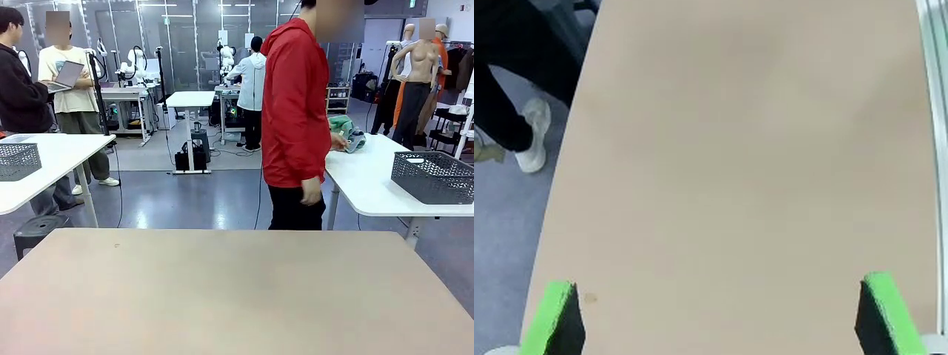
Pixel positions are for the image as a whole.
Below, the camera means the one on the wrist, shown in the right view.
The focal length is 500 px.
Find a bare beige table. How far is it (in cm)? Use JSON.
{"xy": [747, 131], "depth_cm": 78.0}
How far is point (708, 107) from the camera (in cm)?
80.5
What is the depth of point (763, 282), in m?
0.68
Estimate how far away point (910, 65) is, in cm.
79.7
